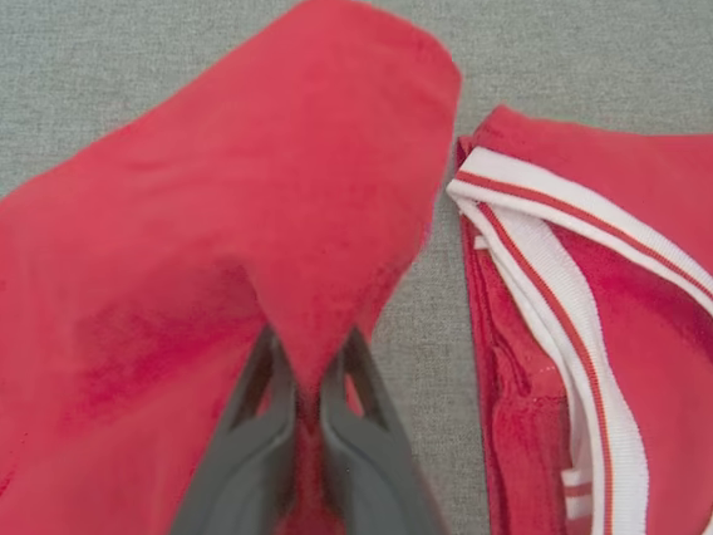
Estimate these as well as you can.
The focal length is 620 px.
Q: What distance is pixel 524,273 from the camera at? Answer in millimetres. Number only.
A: 216
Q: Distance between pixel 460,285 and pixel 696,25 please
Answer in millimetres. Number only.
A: 172
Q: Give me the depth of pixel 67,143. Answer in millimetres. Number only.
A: 240
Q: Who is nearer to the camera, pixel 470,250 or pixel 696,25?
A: pixel 470,250
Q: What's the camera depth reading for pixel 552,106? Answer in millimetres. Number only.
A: 260
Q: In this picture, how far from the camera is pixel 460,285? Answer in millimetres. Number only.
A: 231
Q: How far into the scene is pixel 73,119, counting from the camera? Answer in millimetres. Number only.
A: 244
